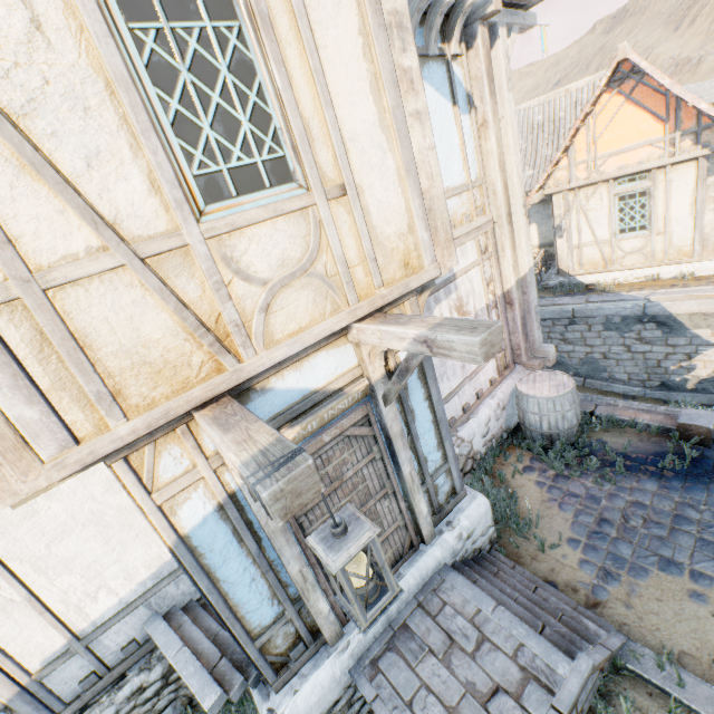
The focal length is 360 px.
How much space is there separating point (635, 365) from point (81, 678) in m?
14.1

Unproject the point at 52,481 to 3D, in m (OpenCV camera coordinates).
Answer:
(-1.75, 0.72, 2.06)

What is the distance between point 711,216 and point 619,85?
14.6ft

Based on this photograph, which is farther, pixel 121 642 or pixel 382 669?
pixel 121 642

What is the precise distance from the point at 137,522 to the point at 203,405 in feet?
8.17

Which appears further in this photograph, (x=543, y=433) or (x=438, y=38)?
(x=543, y=433)

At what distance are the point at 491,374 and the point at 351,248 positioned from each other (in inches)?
188

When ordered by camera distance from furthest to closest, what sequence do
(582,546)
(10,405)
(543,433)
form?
1. (543,433)
2. (582,546)
3. (10,405)

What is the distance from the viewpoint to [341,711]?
3.65m

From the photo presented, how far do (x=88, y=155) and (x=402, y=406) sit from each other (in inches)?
127

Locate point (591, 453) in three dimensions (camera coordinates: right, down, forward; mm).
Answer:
(3985, 1638, 6059)

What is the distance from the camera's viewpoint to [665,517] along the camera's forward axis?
4773mm

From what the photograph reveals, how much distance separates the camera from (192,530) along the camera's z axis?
2.77 m

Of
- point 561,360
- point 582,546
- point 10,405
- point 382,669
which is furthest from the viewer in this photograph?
point 561,360

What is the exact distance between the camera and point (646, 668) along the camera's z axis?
350cm

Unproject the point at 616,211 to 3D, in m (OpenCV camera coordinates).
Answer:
(8.09, -4.54, 11.13)

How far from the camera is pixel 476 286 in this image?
620 cm

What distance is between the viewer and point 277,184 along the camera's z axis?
2.58 metres

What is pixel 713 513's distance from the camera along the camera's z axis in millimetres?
4629

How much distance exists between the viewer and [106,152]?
199 centimetres

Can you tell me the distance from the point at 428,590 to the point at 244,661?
2046 mm

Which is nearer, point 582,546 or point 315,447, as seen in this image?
point 315,447

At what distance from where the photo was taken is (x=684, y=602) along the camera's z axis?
391cm
